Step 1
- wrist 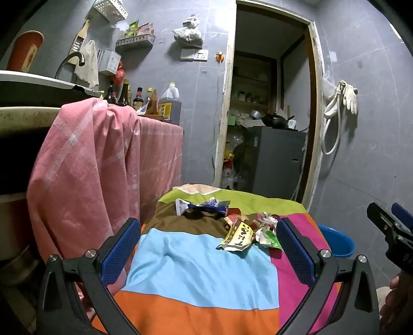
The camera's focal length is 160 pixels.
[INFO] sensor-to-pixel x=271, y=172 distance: 133.0 cm
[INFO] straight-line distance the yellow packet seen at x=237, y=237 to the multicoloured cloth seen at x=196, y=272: 10.8 cm
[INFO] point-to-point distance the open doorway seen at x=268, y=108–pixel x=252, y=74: 57.8 cm
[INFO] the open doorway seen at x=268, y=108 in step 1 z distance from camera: 204.2 cm
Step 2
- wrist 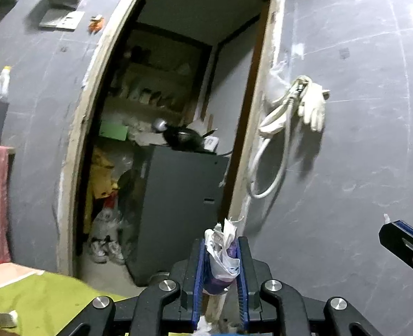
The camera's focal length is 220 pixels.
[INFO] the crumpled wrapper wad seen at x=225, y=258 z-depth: 9.4 cm
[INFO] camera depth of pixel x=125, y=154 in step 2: 181.1 cm
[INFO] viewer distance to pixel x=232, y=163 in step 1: 191.7 cm
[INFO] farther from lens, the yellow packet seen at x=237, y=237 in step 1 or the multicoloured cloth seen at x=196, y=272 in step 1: the yellow packet
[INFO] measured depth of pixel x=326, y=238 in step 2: 63.4 cm
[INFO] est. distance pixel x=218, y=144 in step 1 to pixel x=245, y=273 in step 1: 78.9 cm
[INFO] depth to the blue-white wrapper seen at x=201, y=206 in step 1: 38.4 cm
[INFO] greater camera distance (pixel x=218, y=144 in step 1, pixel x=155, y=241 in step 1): pixel x=218, y=144 in step 1
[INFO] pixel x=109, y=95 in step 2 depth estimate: 177.1 cm
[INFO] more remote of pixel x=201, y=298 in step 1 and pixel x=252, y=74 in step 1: pixel x=252, y=74 in step 1
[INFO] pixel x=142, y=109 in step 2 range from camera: 194.2 cm
